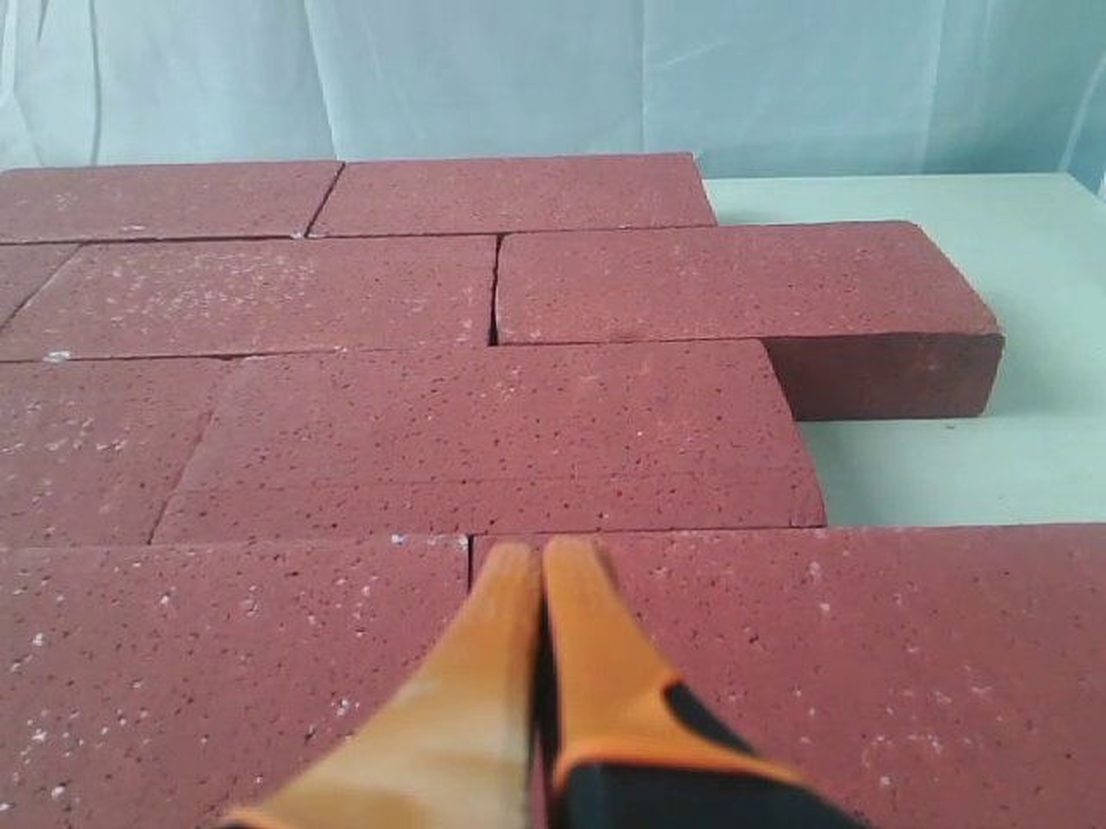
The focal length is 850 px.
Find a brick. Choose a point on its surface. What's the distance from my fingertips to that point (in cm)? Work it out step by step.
Where the fingertips would meet: pixel (546, 605), depth ~ 12.0 cm
Brick: pixel (873, 327), depth ~ 39.8 cm
Forward = object depth - fingertip depth = 39.8 - 12.0 = 27.8 cm
Right of the fingertips ~ 15.1 cm
Down from the fingertips ~ -5.6 cm
Straight-line distance = sqrt(forward**2 + right**2 + down**2) = sqrt(27.8**2 + 15.1**2 + (-5.6)**2) = 32.1 cm
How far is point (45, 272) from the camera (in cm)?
46.7
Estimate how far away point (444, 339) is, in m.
0.402
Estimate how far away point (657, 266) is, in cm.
45.3
